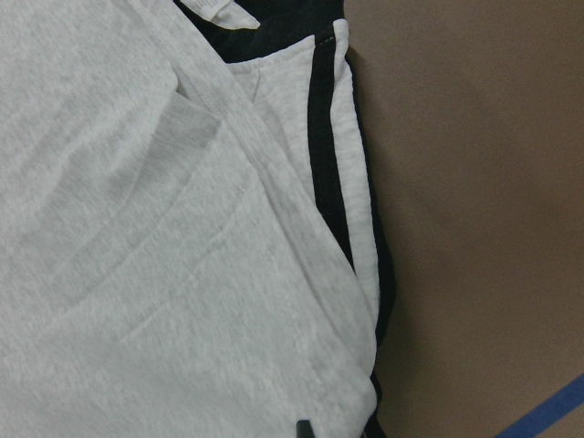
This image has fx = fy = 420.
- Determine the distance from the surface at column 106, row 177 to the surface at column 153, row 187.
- ~3.1 cm
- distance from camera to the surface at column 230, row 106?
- ~23.3 cm
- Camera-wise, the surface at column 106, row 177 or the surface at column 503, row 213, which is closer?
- the surface at column 503, row 213
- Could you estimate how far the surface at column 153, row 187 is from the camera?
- ~23.5 cm
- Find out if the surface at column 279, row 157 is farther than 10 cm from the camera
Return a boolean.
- true
